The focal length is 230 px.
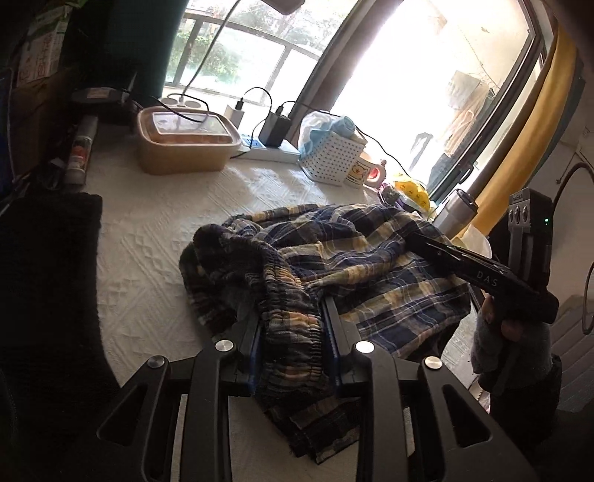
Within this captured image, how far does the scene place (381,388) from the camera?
54 mm

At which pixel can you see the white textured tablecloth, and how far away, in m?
[148,230], 0.207 m

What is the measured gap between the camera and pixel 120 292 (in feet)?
0.494

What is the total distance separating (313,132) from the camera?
1.360 feet

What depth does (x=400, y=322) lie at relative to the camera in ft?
0.409

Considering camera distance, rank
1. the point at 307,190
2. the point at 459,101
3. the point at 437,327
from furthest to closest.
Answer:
the point at 459,101
the point at 307,190
the point at 437,327

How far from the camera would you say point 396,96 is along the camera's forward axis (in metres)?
1.511

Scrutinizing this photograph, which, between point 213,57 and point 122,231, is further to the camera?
point 213,57

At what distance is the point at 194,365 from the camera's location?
0.064 meters

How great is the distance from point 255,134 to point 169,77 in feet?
5.243

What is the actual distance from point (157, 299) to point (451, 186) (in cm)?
116.6

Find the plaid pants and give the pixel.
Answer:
(334, 255)

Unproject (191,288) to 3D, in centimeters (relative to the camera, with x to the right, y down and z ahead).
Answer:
(-8.0, 3.4, 16.2)

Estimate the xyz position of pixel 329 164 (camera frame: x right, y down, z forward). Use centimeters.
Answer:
(7.1, -16.4, 44.7)

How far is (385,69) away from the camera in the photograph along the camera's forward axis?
136.6cm

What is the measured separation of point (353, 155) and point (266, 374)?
0.457 metres

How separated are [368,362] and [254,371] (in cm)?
4.0

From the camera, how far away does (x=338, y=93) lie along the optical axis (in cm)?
45.8

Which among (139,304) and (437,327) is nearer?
(437,327)
